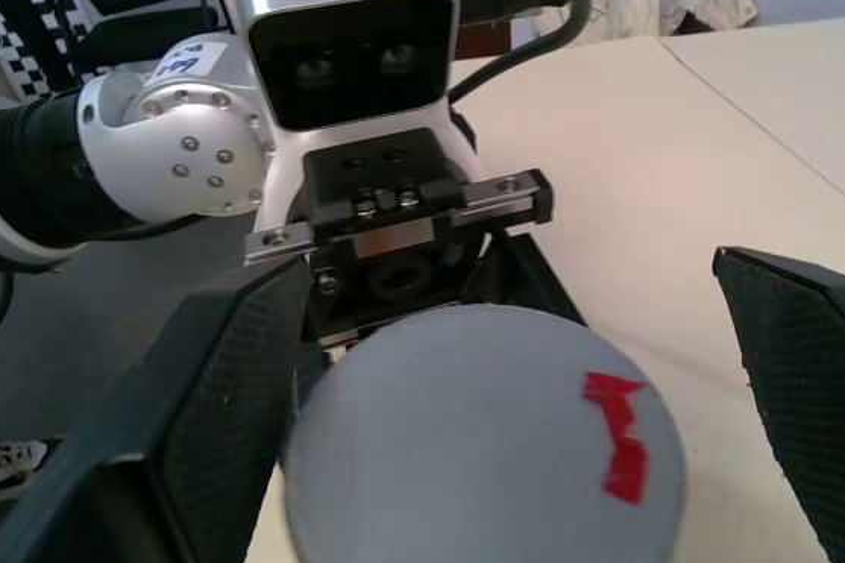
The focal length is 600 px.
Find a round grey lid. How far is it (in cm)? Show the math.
Pixel: (451, 454)
Edges: (288, 449), (680, 449)
Size in pixels = 680 − 288 = 392 px
Actual size ≈ 4.9 cm
Distance = focal length × actual size ÷ size in pixels = 600 × 4.9 ÷ 392 = 7.5 cm
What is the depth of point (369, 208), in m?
0.134
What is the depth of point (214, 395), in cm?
6.4
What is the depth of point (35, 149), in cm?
21.6
